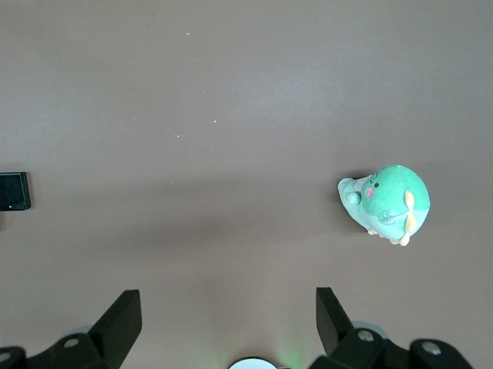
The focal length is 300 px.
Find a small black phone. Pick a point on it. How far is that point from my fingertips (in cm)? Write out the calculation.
Where the fingertips would meet: at (228, 294), depth ~ 16.4 cm
Small black phone: at (14, 190), depth ~ 63.2 cm
Forward = object depth - fingertip depth = 63.2 - 16.4 = 46.8 cm
Right of the fingertips ~ -49.1 cm
Down from the fingertips ~ -5.0 cm
Straight-line distance = sqrt(forward**2 + right**2 + down**2) = sqrt(46.8**2 + (-49.1)**2 + (-5.0)**2) = 68.0 cm
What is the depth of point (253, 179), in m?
0.634
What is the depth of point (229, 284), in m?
0.680
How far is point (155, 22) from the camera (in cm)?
58.0
